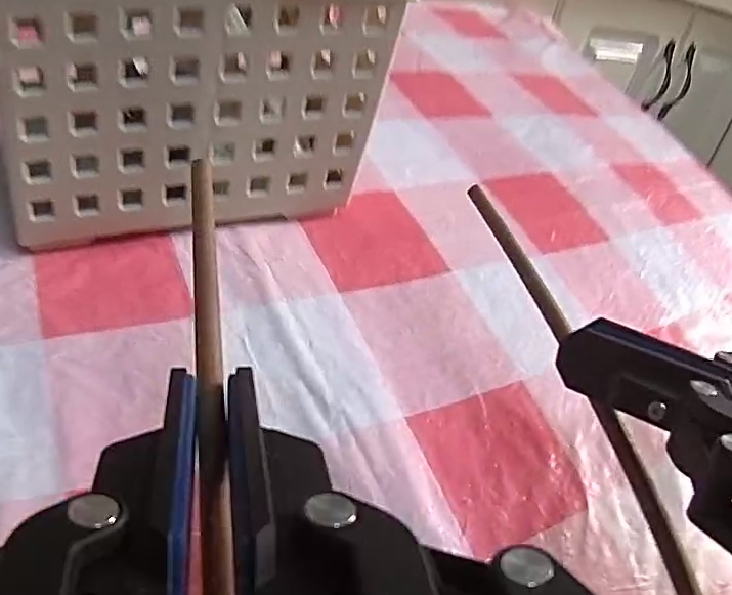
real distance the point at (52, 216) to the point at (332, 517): 17.9 centimetres.
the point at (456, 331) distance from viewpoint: 25.2 centimetres.
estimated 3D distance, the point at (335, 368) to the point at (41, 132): 13.0 centimetres.
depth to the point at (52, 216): 20.9 centimetres.
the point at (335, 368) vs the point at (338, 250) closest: The point at (335, 368).
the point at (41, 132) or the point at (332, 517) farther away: The point at (41, 132).
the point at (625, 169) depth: 39.4 centimetres.
